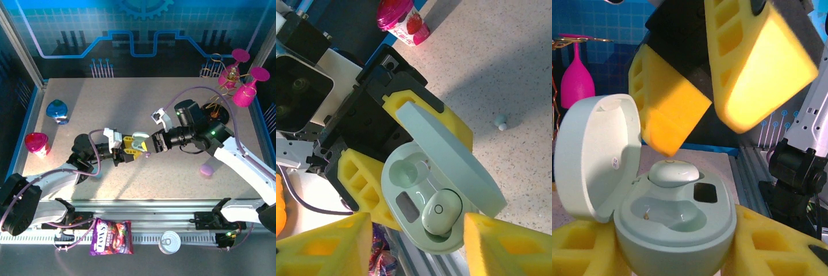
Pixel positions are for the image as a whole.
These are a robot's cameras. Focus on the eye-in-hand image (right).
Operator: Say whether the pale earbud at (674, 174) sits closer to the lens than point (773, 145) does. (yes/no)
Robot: Yes.
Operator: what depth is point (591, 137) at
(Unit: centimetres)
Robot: About 6.6cm.
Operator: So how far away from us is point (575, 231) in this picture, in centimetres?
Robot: About 6.6cm.
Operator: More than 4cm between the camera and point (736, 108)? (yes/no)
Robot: Yes.
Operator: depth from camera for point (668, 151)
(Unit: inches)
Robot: About 4.5in.
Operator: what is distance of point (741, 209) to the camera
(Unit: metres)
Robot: About 0.083m.
